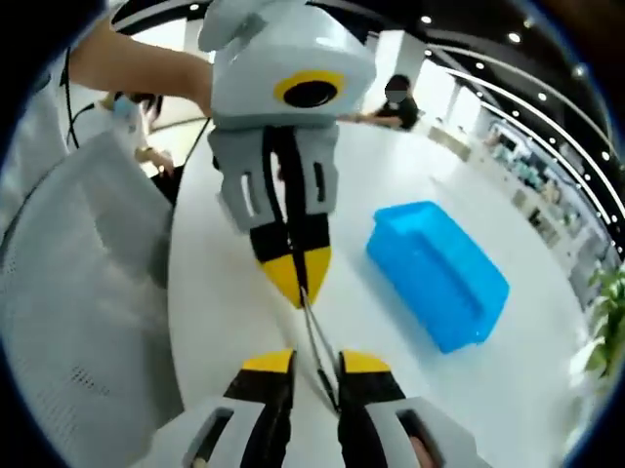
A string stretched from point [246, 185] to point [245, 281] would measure 10.5 centimetres.
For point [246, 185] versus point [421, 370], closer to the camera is point [246, 185].
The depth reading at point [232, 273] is 19.3 centimetres.
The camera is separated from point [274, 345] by 15.5 centimetres.
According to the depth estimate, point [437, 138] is 228.6 centimetres from the camera.
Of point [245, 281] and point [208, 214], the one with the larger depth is point [208, 214].
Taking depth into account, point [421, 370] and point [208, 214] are 30.2 centimetres apart.
